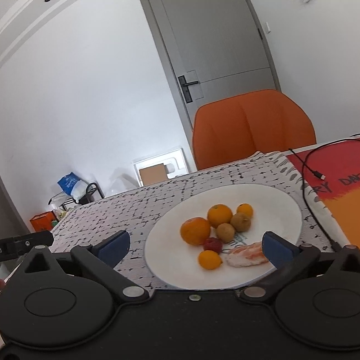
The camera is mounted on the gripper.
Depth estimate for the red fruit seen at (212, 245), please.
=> That's 9.4 inches.
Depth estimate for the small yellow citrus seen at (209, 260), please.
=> That's 8.7 inches.
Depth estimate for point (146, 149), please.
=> That's 70.3 inches.
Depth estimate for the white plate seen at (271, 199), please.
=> That's 10.6 inches.
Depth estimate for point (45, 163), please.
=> That's 76.6 inches.
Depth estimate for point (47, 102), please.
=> That's 66.1 inches.
